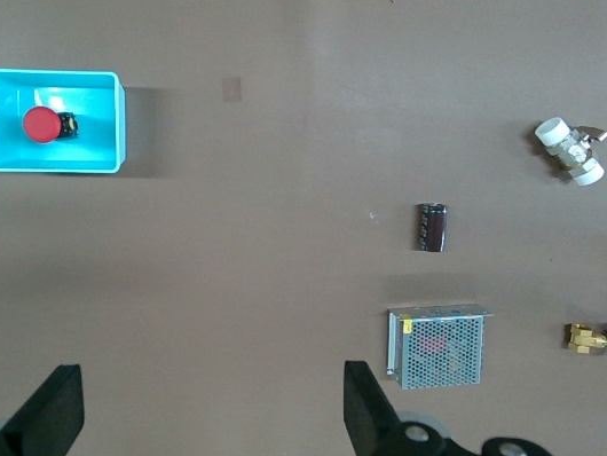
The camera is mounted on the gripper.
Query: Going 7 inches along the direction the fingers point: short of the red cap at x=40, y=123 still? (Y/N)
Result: Y.
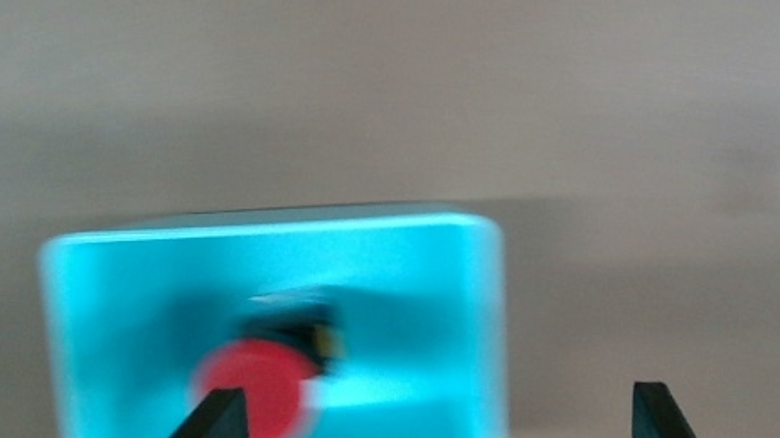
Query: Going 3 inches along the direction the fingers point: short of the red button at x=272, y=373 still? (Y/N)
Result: N.
